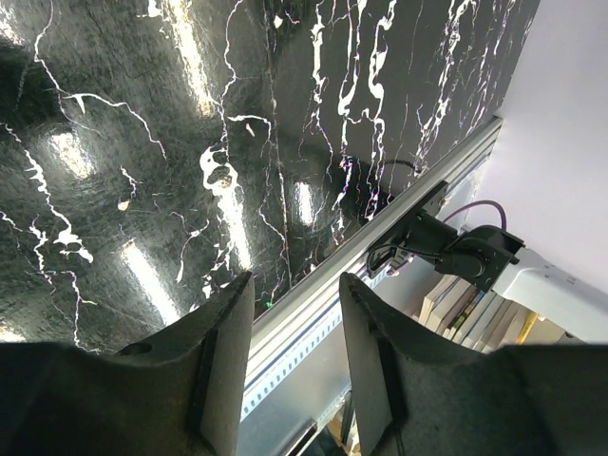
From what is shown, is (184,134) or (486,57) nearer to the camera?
(184,134)

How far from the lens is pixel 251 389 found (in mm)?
438

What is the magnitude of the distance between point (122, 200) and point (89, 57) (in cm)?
7.2

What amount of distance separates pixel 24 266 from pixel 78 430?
0.581 feet

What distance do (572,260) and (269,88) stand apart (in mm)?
786

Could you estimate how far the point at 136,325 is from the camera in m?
0.251

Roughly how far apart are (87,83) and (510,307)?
918 millimetres

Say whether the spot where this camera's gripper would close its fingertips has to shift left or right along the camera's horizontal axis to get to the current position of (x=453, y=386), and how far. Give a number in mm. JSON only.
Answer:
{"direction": "right", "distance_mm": 21}

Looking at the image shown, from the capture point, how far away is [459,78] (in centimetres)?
44.6

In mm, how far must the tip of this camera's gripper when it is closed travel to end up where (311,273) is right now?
263

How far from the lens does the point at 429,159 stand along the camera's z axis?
51.1cm

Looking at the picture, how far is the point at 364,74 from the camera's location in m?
0.301

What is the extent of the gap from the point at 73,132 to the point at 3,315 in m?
0.098

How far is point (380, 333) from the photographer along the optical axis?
85 millimetres

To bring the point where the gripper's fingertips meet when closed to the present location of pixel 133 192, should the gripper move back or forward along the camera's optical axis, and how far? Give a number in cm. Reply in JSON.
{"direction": "forward", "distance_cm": 5.1}

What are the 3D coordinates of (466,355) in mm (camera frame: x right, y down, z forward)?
(29, 23, 67)

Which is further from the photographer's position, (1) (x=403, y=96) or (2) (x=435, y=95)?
(2) (x=435, y=95)

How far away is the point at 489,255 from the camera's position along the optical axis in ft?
1.542

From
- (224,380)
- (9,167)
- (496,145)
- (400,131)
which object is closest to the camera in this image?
(224,380)

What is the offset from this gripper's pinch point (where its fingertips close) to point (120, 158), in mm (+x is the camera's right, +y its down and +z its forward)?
(-91, -56, 35)

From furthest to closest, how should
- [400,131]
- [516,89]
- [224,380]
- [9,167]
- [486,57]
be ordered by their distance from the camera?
[516,89], [486,57], [400,131], [9,167], [224,380]

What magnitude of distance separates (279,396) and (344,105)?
1.344ft

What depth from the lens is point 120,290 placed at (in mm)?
226

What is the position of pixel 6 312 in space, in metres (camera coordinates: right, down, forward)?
(-0.147, 0.040, 0.180)

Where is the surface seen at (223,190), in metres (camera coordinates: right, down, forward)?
(-0.055, -0.028, 0.249)

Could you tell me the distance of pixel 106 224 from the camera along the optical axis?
0.197 m

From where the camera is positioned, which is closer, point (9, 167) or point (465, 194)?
point (9, 167)
